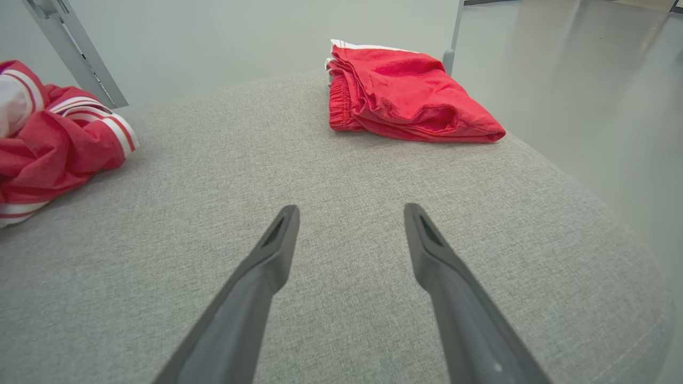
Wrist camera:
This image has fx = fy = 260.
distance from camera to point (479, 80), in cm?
approximately 154.6 centimeters

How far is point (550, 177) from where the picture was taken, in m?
approximately 0.219 meters

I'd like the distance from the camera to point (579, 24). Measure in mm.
approximately 2260 millimeters

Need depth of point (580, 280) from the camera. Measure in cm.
approximately 15.9 centimeters

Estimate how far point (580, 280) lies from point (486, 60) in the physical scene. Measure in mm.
approximately 2065 millimeters

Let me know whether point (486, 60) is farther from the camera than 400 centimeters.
no

